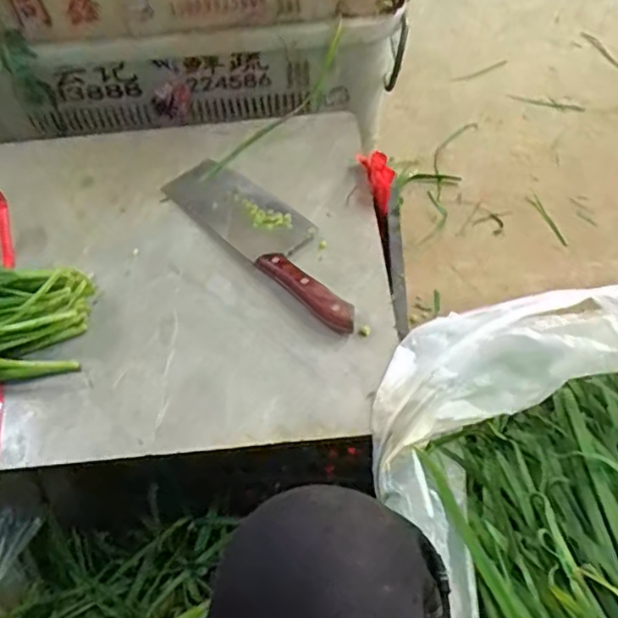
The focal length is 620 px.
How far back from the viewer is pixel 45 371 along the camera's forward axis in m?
0.561

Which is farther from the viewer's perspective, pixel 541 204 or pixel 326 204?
pixel 541 204

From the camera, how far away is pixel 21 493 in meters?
0.603

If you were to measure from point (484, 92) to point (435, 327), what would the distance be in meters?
0.850

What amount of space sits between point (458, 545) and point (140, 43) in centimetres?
65.0

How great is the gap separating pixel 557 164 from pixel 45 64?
2.775 ft

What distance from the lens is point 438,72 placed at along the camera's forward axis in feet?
4.194

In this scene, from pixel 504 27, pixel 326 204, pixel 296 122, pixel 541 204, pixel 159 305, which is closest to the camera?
pixel 159 305

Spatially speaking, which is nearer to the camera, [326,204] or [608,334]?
[608,334]

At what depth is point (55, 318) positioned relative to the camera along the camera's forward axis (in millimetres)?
559

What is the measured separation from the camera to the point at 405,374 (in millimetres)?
543

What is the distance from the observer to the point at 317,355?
1.817 ft

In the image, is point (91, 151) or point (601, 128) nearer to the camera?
point (91, 151)

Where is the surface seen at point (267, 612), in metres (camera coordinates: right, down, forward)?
(-0.021, 0.156, 0.320)

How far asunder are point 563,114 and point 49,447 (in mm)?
1076

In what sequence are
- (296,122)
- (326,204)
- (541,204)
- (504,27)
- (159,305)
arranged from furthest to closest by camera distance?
(504,27), (541,204), (296,122), (326,204), (159,305)

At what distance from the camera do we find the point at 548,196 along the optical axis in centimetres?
108.0

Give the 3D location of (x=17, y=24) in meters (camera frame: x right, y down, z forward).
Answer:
(-0.348, -0.339, 0.744)

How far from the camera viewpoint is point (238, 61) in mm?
812

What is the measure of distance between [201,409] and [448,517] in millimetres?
224

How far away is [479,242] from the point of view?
1.035 meters

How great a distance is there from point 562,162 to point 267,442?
863 mm

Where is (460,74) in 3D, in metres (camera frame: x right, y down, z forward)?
(0.309, -0.479, 1.276)
